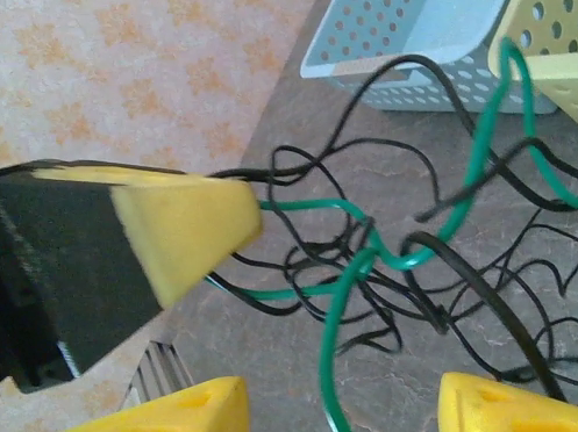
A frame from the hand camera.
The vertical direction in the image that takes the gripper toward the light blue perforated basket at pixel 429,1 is up.
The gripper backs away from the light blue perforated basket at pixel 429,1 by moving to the left.
